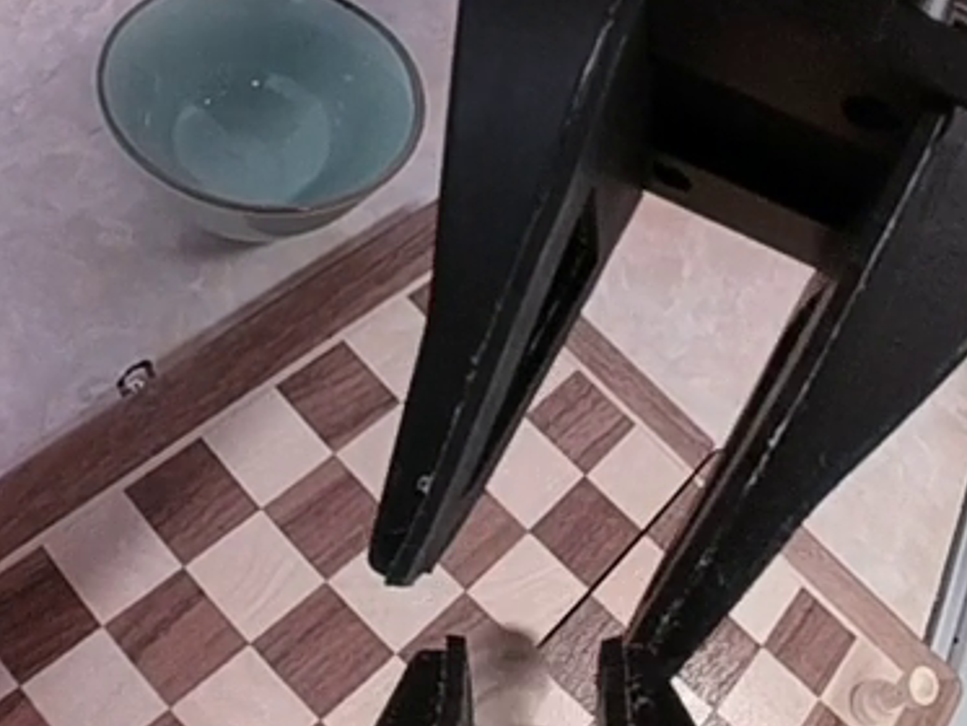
### Along the approach vector, what's the offset from the TCP to the teal bowl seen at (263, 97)? No need to be exact.
0.28 m

### how far sideways is the teal bowl from the tool tip
No need to be exact.
0.10 m to the left

